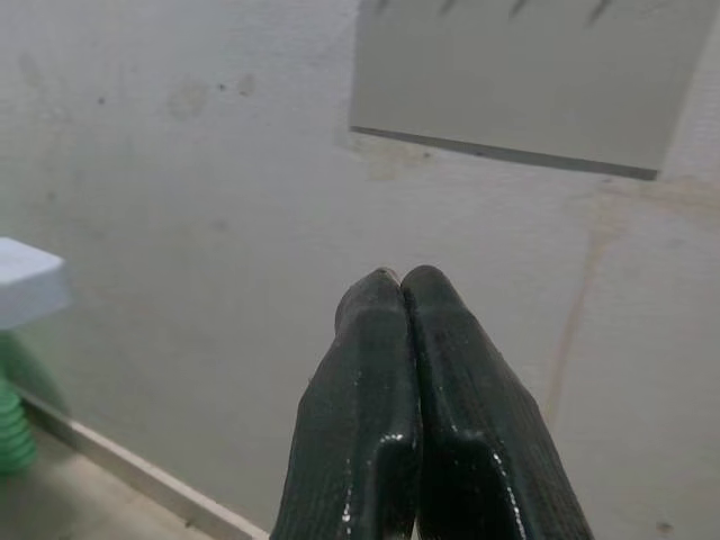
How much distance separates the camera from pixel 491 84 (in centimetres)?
40.4

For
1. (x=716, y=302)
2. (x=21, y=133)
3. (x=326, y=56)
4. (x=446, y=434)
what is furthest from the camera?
(x=21, y=133)

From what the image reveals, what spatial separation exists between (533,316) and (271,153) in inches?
13.59

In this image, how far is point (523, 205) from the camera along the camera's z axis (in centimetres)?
42.4

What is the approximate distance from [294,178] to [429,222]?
172mm

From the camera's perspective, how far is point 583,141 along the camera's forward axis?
38.5 cm

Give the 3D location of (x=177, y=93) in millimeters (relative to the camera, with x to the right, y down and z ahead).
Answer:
(-236, -219, 582)

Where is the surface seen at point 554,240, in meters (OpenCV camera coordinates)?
(0.180, -0.022, 0.422)

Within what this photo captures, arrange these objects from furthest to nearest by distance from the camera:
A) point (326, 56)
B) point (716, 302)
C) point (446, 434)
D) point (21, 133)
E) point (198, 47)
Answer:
point (21, 133)
point (198, 47)
point (326, 56)
point (716, 302)
point (446, 434)

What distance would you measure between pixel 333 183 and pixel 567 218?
246 mm

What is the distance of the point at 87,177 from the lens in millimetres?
755

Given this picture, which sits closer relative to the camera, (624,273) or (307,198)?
(624,273)

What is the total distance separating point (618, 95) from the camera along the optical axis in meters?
0.364

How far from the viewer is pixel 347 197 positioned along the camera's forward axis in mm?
511

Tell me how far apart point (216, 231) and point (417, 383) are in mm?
596

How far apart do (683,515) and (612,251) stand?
274 mm

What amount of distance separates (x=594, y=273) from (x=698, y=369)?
0.119 metres

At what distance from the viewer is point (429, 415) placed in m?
0.061

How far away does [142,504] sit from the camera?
91.7cm

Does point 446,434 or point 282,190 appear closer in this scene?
point 446,434

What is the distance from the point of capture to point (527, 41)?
380 mm

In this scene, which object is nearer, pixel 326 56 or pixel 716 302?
pixel 716 302

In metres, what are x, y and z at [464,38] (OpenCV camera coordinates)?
(0.092, -0.200, 0.402)
